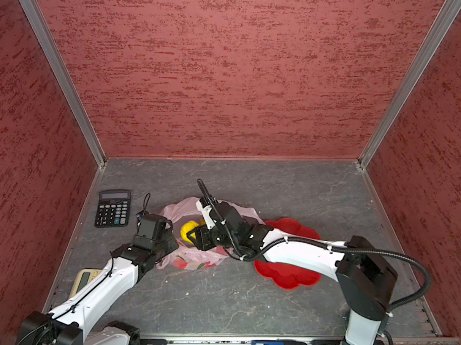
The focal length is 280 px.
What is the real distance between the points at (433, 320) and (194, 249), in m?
0.783
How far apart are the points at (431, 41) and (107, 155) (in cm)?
128.4
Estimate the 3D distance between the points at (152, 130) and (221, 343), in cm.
82.6
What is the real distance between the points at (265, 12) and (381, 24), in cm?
36.0
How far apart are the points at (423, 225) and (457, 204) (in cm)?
15.0
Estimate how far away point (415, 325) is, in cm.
82.0
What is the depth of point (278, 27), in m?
0.834
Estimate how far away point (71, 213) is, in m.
1.043
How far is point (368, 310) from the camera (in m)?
0.492
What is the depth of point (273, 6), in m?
0.791
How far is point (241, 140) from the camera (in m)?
1.189
